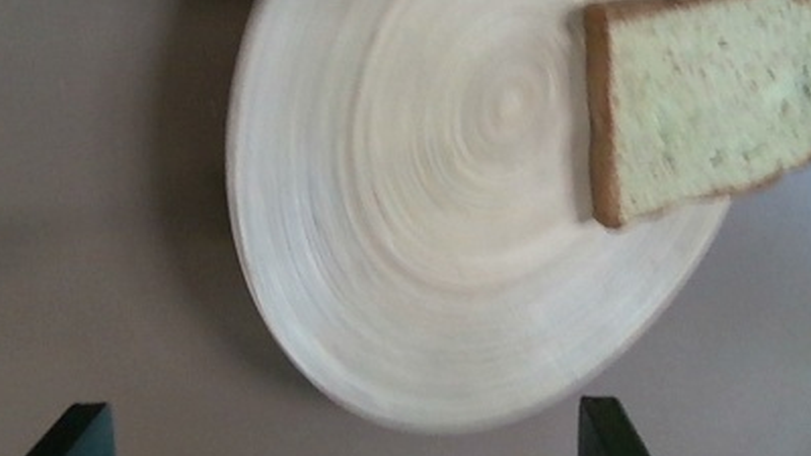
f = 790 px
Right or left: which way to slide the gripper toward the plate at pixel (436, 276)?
Right.
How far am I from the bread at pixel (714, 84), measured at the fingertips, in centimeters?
29.0 centimeters.
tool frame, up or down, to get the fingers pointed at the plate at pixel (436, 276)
Down.
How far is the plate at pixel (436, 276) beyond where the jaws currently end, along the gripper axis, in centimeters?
19.9 centimeters.
